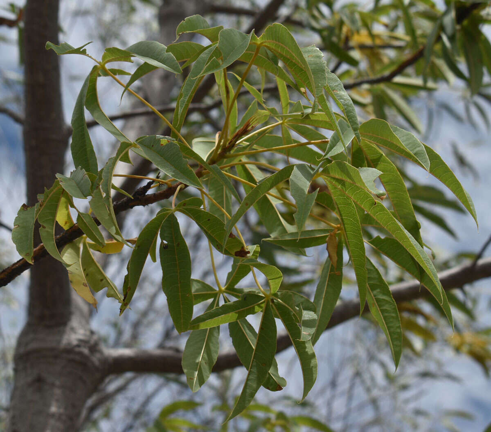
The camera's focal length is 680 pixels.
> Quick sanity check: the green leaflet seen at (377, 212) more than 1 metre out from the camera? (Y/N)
N
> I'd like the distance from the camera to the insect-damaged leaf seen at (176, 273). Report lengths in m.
Judging by eye, the insect-damaged leaf seen at (176, 273) is 0.481 metres from the camera.
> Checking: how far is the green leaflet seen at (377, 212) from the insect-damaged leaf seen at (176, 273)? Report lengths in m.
The distance separating the green leaflet seen at (377, 212) and the insect-damaged leaf seen at (176, 273) is roughly 0.146 metres.
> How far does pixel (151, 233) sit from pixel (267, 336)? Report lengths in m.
Pixel (151, 233) lies at a distance from pixel (267, 336) of about 0.115 metres.
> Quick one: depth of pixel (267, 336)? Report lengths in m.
Looking through the camera, pixel (267, 336) is about 0.502 metres away.
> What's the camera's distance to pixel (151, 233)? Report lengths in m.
The camera sees pixel (151, 233) at a depth of 0.481 metres.
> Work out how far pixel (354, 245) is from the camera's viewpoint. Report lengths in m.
The depth at pixel (354, 245) is 0.477 metres.
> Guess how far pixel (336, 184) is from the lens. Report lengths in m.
From the lens, pixel (336, 184) is about 0.465 metres away.
